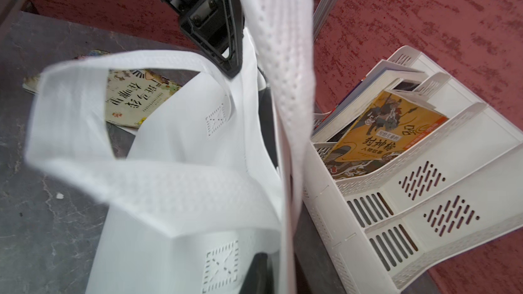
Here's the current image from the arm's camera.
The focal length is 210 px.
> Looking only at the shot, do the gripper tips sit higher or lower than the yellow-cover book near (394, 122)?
Lower
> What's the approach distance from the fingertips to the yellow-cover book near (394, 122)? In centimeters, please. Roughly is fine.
27 centimeters
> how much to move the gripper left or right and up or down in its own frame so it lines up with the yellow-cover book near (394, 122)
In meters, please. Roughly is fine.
Right by 0.20 meters, down by 0.04 meters
